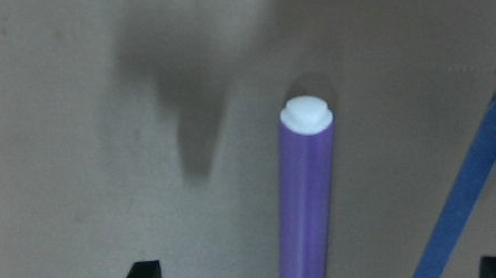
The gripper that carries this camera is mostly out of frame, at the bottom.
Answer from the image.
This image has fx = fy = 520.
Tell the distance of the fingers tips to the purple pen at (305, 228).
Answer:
14 millimetres.
